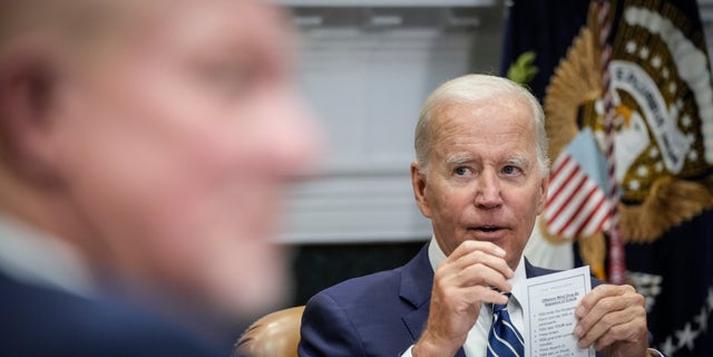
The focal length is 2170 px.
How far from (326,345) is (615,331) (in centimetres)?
68

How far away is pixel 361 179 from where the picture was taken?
352 inches

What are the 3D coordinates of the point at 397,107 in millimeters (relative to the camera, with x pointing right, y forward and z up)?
(168, 8953, 292)

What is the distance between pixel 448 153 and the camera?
490 cm

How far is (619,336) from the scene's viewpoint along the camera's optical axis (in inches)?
177

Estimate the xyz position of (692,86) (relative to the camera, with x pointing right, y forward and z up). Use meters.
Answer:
(1.37, 8.86, 0.38)

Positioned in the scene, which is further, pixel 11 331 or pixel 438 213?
pixel 438 213

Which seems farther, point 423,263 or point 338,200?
point 338,200

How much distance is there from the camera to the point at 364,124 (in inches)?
352

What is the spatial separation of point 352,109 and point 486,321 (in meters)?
4.17

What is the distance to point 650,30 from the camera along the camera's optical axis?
8.87 meters

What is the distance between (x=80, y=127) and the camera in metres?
0.74

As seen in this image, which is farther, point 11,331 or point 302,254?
point 302,254

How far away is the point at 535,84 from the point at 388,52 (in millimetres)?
656

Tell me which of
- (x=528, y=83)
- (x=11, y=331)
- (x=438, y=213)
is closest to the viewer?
(x=11, y=331)

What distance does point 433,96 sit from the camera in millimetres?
5023

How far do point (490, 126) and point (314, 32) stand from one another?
150 inches

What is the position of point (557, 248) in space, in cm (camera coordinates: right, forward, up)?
(79, 852, -27)

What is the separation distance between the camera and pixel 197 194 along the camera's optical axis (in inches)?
30.2

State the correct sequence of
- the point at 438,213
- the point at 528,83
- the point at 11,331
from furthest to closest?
1. the point at 528,83
2. the point at 438,213
3. the point at 11,331

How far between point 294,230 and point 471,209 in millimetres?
3863

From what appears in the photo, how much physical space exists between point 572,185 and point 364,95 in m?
0.94

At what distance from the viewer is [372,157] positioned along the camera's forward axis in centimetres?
893
